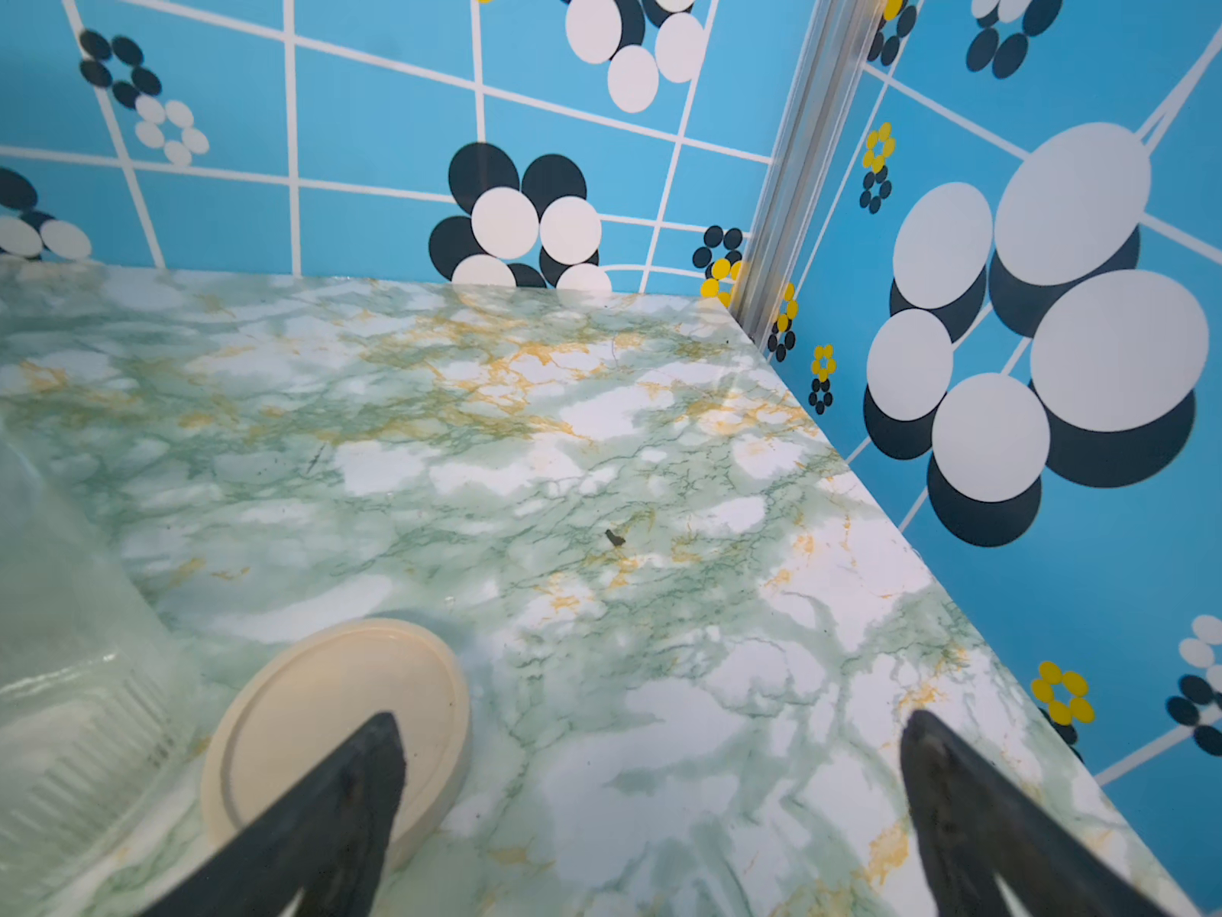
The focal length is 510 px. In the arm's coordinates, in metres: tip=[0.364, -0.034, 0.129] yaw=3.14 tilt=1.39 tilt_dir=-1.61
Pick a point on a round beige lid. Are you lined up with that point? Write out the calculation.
Round beige lid: pixel (367, 666)
Spot straight below the gripper: below the image
Error right in the image ≈ -0.088 m
Error up in the image ≈ 0.062 m
Image right, in the arm's axes = (cos(yaw), sin(yaw)) = (cos(3.14), sin(3.14)) = (-1.000, 0.002)
Image up, in the arm's axes = (-sin(yaw), cos(yaw)) = (-0.002, -1.000)
Move = error right × image right + error up × image up = -0.088 × (-1.000, 0.002) + 0.062 × (-0.002, -1.000) = (0.088, -0.062) m
New position = tip + move = (0.364, -0.034) + (0.088, -0.062) = (0.452, -0.096) m
Distance to move = √(0.088² + (-0.062)²) = 0.108 m
Lined up (within 0.02 m)? 0.108 ≥ 0.02, so no
